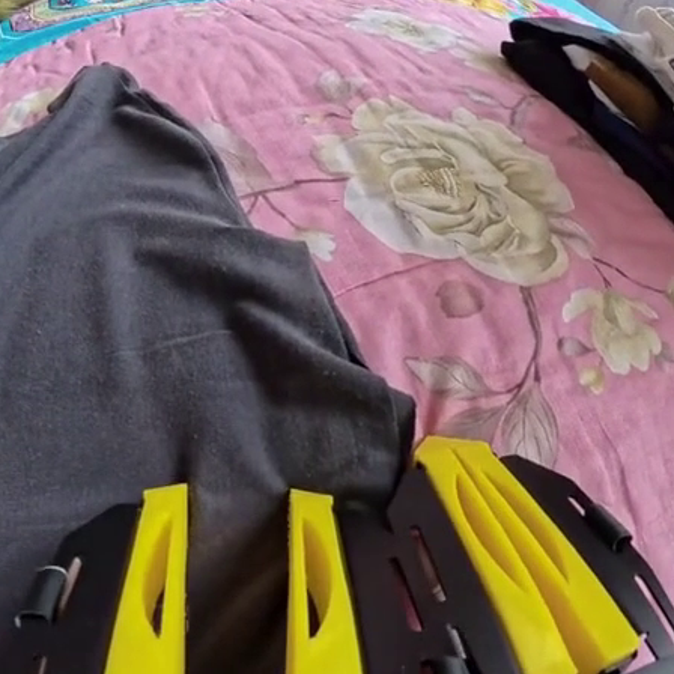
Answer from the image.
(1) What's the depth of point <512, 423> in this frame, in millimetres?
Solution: 193 mm
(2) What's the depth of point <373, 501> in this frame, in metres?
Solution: 0.152 m
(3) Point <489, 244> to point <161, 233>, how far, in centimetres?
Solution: 18.5 cm
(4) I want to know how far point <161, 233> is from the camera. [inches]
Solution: 8.6 in
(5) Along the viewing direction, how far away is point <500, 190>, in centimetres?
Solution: 28.7 cm
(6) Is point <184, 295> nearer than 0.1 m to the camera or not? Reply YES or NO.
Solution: NO
